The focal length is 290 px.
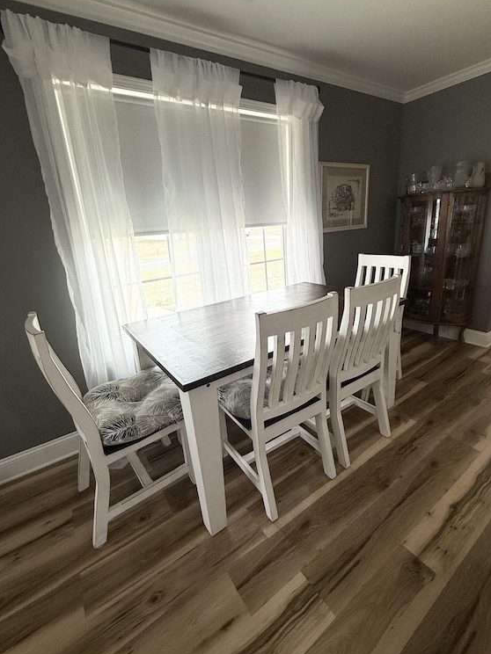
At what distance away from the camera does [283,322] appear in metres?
1.13

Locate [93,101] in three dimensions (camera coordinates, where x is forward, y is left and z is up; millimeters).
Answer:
(1516, 807, 1210)

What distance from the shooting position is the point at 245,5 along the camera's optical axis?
1.54 meters

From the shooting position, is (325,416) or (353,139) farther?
(353,139)

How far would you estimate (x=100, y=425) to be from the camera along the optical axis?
1.35 m

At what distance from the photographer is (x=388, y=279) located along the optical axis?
1478 millimetres

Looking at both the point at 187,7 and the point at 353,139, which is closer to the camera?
the point at 187,7

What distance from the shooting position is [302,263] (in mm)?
2536

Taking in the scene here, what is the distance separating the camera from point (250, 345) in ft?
4.59

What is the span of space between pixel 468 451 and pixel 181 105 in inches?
107

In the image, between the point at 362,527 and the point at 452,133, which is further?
the point at 452,133

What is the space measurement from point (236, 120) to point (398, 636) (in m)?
2.69

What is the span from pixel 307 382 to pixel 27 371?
1588 mm

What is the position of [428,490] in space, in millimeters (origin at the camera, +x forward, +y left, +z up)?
(1551, -946, -839)

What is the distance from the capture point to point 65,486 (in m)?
1.76

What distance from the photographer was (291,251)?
249 centimetres

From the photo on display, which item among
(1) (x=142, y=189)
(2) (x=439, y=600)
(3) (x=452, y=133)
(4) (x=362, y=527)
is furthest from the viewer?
(3) (x=452, y=133)

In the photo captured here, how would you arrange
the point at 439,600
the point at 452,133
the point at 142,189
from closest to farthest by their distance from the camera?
1. the point at 439,600
2. the point at 142,189
3. the point at 452,133

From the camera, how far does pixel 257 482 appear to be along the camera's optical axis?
1473 millimetres

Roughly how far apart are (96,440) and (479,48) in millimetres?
3665

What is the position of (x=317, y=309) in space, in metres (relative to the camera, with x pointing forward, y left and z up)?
(1.22, -0.30, 0.08)

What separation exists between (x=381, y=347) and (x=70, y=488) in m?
1.95

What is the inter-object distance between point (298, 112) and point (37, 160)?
1.82 m
